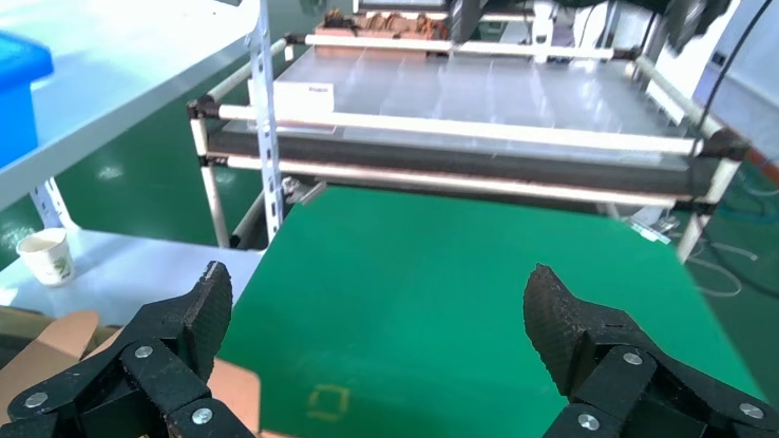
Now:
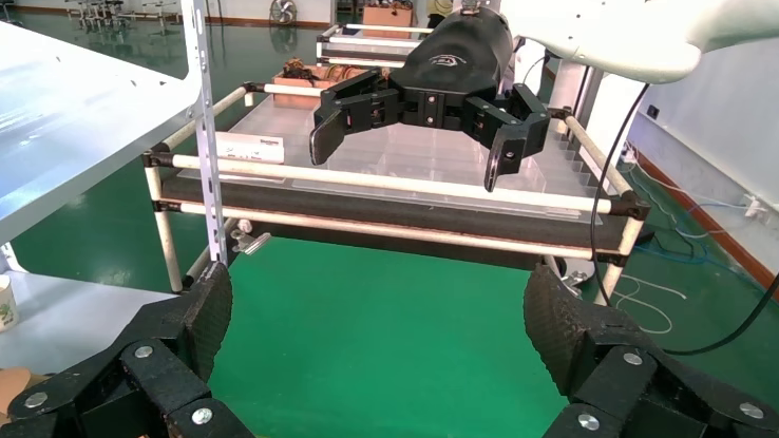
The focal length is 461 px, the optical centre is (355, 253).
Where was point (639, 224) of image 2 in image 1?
[734, 166]
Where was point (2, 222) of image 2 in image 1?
[66, 140]
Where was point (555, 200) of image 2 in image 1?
[634, 141]
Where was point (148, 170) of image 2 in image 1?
[194, 122]
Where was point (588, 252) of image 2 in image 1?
[670, 200]
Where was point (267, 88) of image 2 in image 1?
[308, 39]
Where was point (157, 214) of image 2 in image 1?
[204, 170]
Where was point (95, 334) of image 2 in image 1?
[150, 288]
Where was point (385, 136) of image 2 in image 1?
[438, 82]
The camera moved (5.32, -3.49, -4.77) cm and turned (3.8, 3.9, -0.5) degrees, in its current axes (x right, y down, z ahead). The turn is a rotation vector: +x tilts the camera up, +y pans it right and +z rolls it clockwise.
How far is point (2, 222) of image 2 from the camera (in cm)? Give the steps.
Match in image 1: (66, 140)
Lens distortion: small
Without the rotation = (66, 140) rotated by (-3.8, -3.9, 0.5) degrees = (26, 165)
Parallax in y = 165 − 222 = -57 px
Pixels from centre = 165 − 253 = -88 px
Depth = (focal length × move down − pixels from centre × move ahead) ÷ parallax = (461 × (-3.49) − (-88) × (-4.77)) ÷ (-57) = (-1608.89 − 419.76) ÷ (-57) = -2028.65 ÷ (-57) = 35.6 cm
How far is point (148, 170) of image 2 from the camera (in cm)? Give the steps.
Match in image 1: (194, 122)
Lens distortion: small
Without the rotation = (194, 122) rotated by (-3.8, -3.9, 0.5) degrees = (162, 150)
Parallax in y = 150 − 170 = -20 px
Pixels from centre = 150 − 253 = -103 px
Depth = (focal length × move down − pixels from centre × move ahead) ÷ parallax = (461 × (-3.49) − (-103) × (-4.77)) ÷ (-20) = (-1608.89 − 491.31) ÷ (-20) = -2100.2 ÷ (-20) = 105.0 cm
